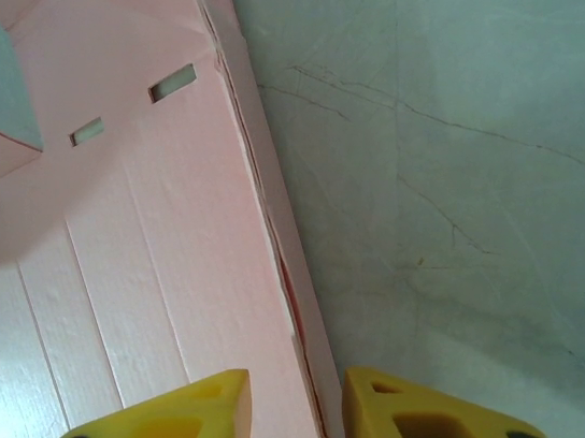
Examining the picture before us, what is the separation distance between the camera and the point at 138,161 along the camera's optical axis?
14.2 cm

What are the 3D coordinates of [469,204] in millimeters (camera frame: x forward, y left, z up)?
(97, -40, 3)

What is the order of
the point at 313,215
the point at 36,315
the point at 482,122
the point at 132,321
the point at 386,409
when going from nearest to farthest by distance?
1. the point at 386,409
2. the point at 482,122
3. the point at 313,215
4. the point at 132,321
5. the point at 36,315

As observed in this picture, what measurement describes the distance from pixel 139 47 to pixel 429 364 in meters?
0.13

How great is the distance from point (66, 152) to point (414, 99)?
129 mm

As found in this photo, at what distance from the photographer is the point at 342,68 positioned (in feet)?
0.35

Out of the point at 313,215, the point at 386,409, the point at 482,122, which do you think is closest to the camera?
the point at 386,409

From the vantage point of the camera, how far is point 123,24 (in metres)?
0.14

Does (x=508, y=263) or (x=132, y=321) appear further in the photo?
(x=132, y=321)

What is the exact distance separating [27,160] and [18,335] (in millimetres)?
87

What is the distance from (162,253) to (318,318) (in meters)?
0.06

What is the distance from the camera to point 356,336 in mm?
115

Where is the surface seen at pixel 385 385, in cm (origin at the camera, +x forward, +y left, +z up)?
(8.0, -1.8, -3.2)

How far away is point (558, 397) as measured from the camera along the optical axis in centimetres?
9.4

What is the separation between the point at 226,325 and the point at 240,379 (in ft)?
0.18

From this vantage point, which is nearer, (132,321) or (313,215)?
(313,215)

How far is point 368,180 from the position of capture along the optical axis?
0.11 metres

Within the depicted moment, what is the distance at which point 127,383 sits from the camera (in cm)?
16.4

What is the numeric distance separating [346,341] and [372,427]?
0.172 ft

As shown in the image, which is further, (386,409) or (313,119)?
(313,119)

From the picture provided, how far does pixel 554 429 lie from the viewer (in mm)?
96

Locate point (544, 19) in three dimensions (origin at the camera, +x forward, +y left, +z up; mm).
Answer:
(85, -50, 40)

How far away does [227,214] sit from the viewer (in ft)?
0.42
